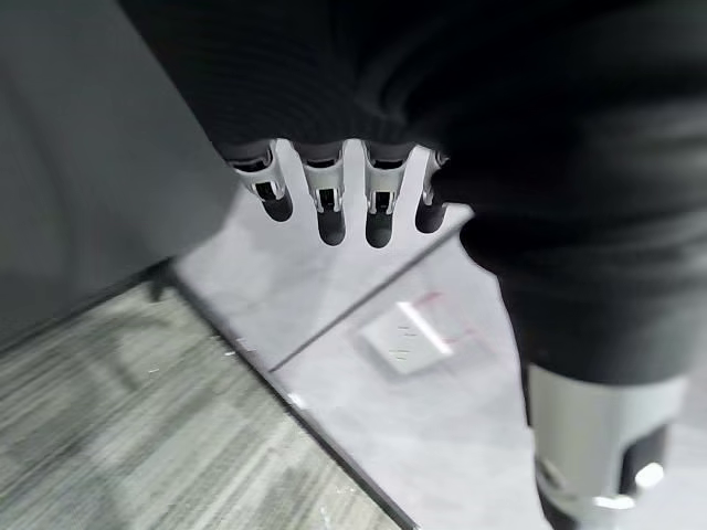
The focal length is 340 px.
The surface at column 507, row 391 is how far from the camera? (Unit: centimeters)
The surface at column 507, row 391 sits about 40.3cm away.
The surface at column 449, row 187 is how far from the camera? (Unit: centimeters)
The surface at column 449, row 187 sits about 7.1cm away.
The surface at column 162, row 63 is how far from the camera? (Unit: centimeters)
The surface at column 162, row 63 sits about 6.8cm away.
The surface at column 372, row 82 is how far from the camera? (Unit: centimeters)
The surface at column 372, row 82 sits about 6.4cm away.
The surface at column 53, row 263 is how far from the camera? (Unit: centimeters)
The surface at column 53, row 263 sits about 28.1cm away.
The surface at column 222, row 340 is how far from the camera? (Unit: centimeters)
The surface at column 222, row 340 sits about 67.0cm away.
